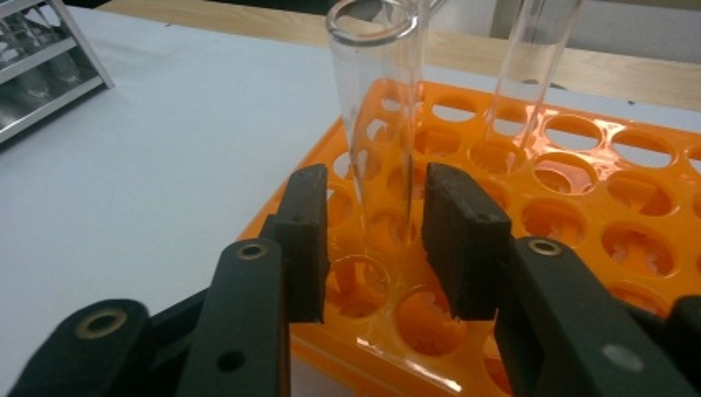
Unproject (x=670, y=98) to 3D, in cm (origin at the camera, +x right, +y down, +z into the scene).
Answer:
(22.3, -7.0, 24.9)

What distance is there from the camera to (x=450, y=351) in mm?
88

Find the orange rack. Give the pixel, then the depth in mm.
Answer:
(579,205), 112 mm

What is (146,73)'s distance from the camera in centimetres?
29.5

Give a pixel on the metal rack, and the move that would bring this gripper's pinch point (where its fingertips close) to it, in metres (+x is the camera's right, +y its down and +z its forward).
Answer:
(42, 57), offset (-0.216, -0.102, 0.128)

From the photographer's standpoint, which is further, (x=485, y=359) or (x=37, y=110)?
(x=37, y=110)

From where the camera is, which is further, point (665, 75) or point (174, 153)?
point (665, 75)

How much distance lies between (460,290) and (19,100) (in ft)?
1.02

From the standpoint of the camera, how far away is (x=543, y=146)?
131 millimetres

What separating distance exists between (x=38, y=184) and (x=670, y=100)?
16.38 inches

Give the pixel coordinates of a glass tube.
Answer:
[376, 106]

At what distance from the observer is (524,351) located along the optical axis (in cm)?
6.5

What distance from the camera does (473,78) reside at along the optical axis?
25.1 cm

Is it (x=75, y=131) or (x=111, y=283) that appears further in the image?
(x=75, y=131)

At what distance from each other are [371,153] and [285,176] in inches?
5.41

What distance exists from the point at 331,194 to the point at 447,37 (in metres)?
0.28

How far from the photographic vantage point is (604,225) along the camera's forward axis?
0.351ft

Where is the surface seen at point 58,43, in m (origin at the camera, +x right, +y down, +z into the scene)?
(-0.201, -0.106, 0.246)

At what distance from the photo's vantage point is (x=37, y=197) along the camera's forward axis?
0.21 metres

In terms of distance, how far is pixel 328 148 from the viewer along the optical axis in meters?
0.14
